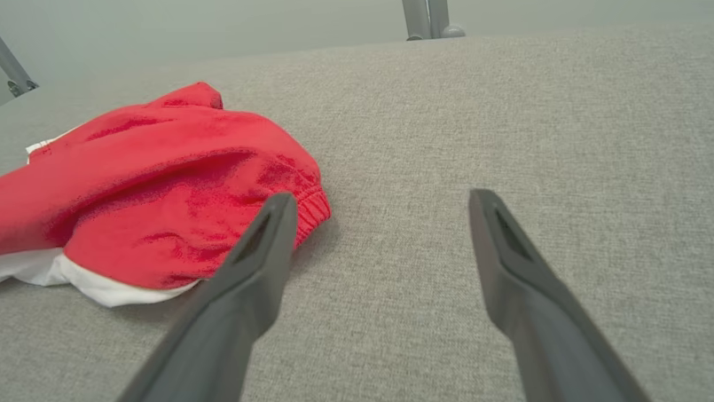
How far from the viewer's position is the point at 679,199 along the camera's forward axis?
0.195 metres

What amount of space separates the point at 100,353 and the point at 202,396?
0.188 metres

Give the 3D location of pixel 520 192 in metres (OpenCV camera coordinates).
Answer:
(0.083, -0.004, 0.219)

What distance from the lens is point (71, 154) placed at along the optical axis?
0.244 metres

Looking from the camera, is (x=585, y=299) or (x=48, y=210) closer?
(x=585, y=299)

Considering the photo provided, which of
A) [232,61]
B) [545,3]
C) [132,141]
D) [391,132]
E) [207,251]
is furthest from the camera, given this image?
[545,3]

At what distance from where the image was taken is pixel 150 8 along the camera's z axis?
0.835 m

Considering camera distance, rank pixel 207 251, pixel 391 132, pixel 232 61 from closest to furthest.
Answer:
1. pixel 207 251
2. pixel 391 132
3. pixel 232 61

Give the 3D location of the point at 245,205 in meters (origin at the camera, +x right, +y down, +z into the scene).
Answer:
(-0.054, 0.002, 0.217)

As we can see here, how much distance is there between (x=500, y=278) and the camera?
83 millimetres

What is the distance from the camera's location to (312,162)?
0.229m

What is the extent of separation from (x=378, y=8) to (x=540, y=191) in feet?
1.920

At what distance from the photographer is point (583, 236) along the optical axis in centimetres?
19.3

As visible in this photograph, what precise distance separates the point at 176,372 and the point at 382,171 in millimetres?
197

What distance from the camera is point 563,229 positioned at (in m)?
0.198

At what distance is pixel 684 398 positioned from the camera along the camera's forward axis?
144 mm

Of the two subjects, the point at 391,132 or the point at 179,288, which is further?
the point at 391,132

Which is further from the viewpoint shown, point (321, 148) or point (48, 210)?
point (321, 148)

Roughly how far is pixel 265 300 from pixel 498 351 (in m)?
0.116

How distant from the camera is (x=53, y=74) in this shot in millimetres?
1046

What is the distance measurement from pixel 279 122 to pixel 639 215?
0.235m

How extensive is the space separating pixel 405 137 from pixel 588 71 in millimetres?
137

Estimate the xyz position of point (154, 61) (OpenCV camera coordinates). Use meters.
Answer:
(-0.431, -0.298, 0.927)
